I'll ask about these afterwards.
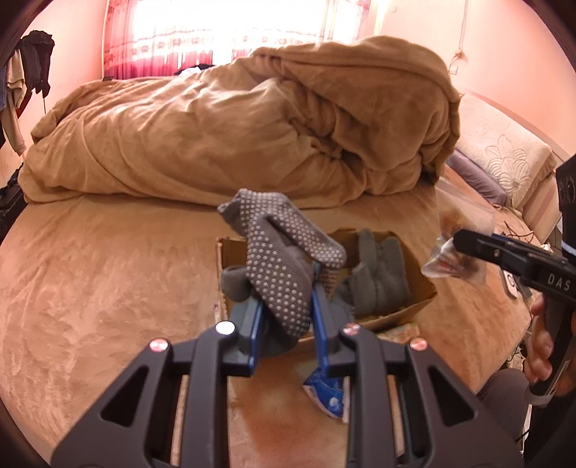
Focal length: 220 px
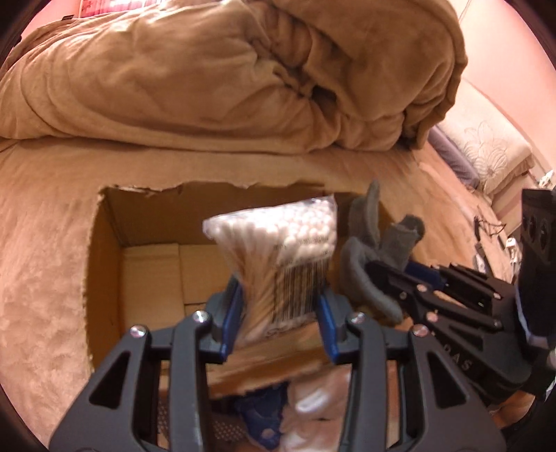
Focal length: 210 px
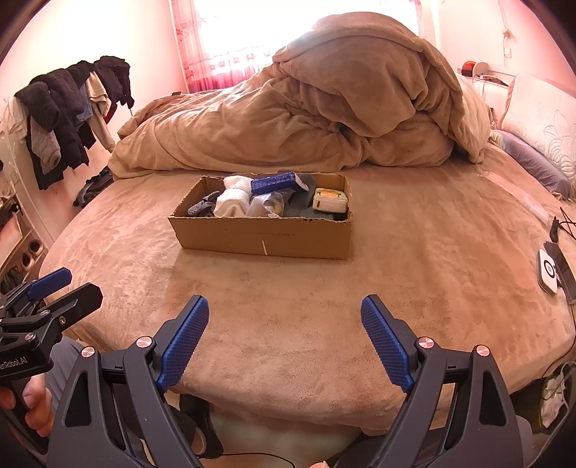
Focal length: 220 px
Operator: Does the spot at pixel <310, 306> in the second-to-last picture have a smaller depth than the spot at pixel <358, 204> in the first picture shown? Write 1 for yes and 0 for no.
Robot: 1
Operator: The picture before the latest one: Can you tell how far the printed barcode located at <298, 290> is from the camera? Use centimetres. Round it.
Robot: 9 cm
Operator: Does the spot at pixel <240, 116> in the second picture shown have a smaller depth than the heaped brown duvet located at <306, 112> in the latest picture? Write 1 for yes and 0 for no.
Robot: 1
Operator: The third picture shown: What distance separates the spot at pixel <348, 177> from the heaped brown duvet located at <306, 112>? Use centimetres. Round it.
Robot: 19 cm
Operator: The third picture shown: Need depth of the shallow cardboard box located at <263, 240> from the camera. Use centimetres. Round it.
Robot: 28 cm
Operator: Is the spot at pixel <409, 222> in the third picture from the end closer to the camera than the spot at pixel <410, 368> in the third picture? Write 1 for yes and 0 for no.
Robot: 0
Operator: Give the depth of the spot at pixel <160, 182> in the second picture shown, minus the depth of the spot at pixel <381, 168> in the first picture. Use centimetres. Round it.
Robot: -22 cm
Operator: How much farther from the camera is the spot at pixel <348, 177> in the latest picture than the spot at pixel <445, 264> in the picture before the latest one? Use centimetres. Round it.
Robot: 16 cm
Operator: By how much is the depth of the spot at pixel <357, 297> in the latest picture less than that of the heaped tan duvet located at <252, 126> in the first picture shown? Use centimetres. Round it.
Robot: 7 cm
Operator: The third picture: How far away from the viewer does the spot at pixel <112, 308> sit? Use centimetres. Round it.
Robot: 26 cm
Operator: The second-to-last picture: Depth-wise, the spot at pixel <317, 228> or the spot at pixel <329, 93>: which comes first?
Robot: the spot at pixel <317, 228>
